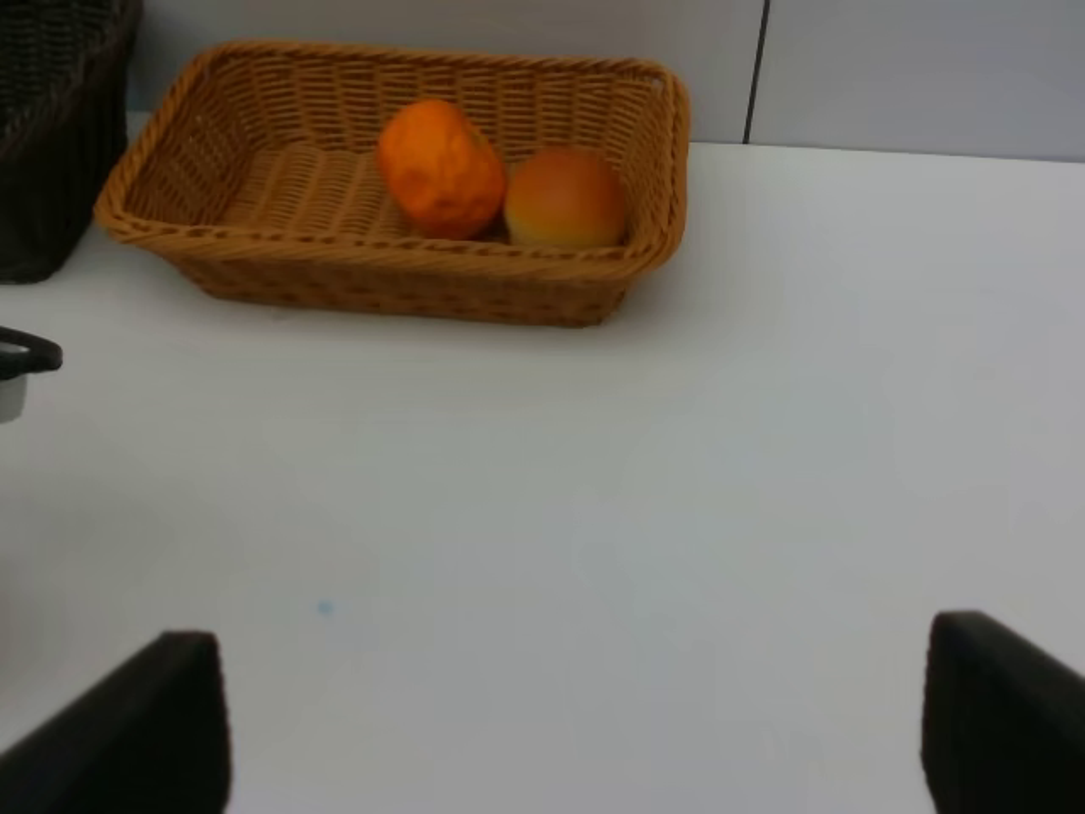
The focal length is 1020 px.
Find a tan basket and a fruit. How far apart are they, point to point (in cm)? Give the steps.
Tan basket: pixel (250, 185), depth ≈ 57.8 cm
Fruit: pixel (443, 170), depth ≈ 50.0 cm
Offset across the image ≈ 11.6 cm
Depth offset = 57.8 - 50.0 = 7.8 cm
Total distance = √(offset across the image² + depth offset²) = √(11.6² + 7.8²) = 14.0 cm
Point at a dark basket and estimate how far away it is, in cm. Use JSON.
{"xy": [77, 105], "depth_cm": 50.5}
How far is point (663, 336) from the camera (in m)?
0.50
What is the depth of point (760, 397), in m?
0.47
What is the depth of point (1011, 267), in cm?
52.6
